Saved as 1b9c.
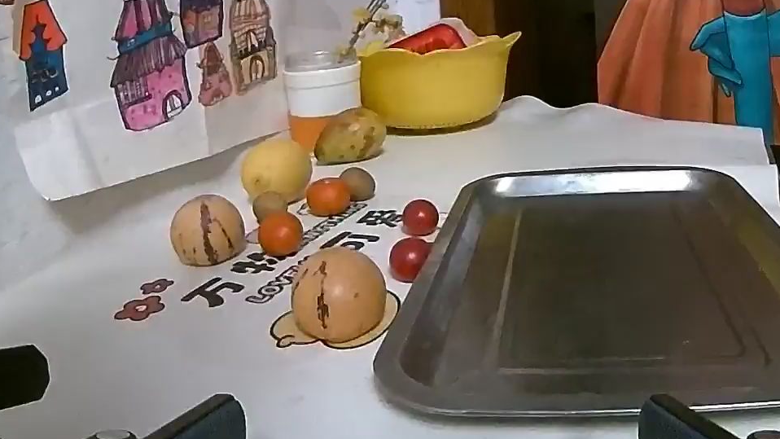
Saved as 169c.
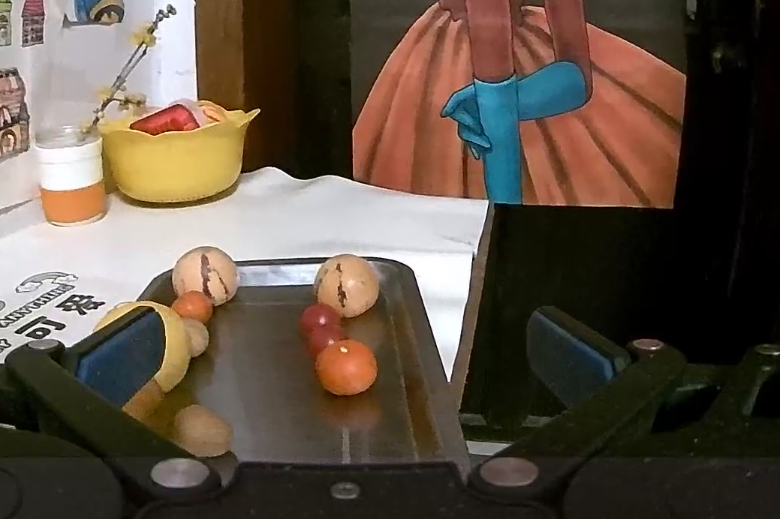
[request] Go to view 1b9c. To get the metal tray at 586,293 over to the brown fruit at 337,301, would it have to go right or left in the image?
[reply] Left.
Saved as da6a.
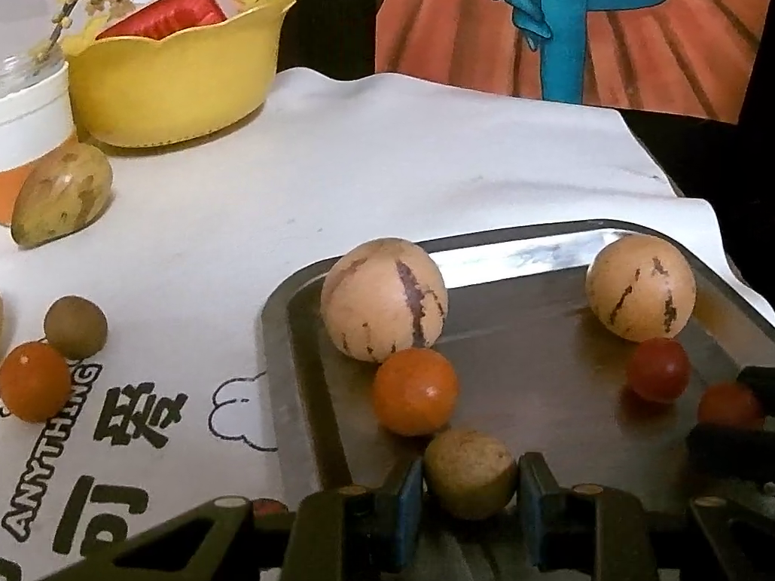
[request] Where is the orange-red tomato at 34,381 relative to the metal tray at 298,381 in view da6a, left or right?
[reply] Left.
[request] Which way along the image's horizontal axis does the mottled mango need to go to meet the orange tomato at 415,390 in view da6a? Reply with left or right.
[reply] Right.
